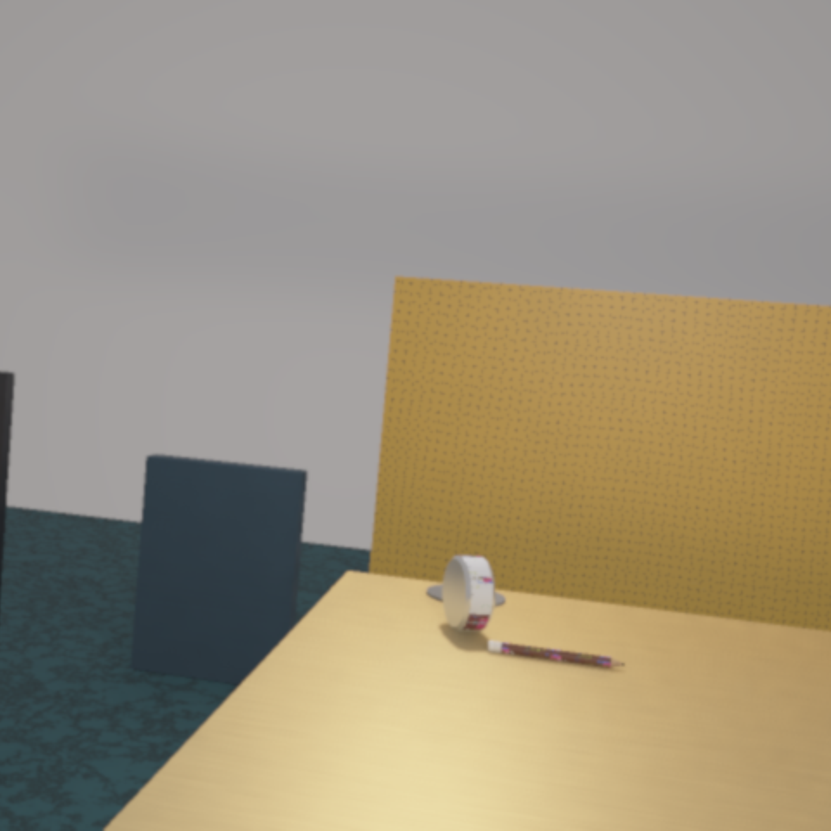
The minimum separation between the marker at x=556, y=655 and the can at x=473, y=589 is 4.1 centimeters.
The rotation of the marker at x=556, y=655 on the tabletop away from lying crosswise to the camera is 7°.
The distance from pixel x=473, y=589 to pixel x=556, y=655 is 11.3 centimeters.
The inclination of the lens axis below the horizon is 3°.
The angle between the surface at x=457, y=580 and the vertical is 1°.
